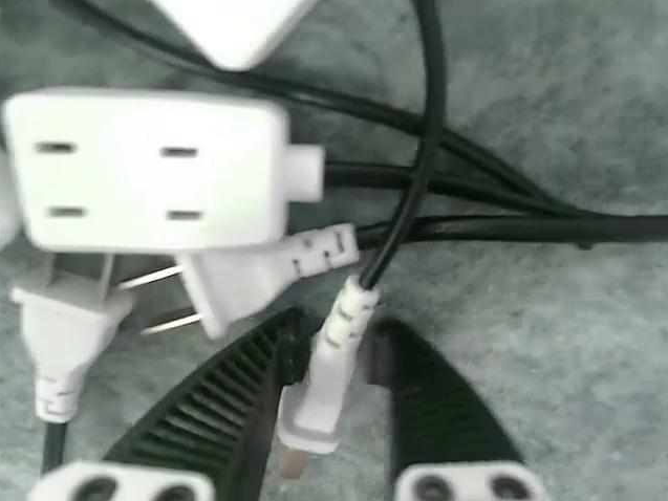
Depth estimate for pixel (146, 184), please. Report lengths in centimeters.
~10 cm

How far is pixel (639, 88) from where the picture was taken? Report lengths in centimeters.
~10 cm

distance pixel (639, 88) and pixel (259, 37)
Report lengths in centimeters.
~8 cm

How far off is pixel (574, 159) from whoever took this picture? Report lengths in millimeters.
~111 mm

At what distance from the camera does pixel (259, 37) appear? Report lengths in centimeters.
~9 cm

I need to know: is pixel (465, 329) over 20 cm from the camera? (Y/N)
N

